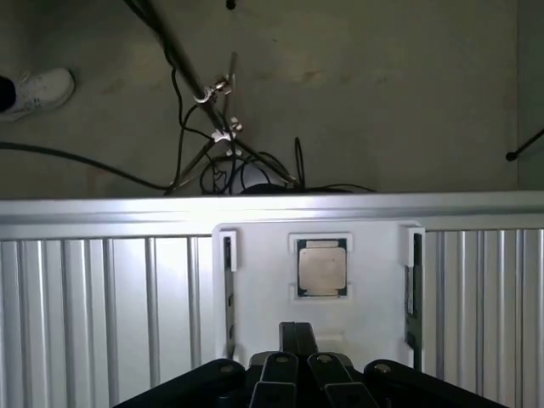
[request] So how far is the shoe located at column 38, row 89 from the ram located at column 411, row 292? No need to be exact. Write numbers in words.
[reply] One hundred twenty-four centimetres.
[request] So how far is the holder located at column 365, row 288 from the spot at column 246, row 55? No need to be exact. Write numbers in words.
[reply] One hundred five centimetres.
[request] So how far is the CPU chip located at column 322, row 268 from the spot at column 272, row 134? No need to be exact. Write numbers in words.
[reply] Ninety-one centimetres.
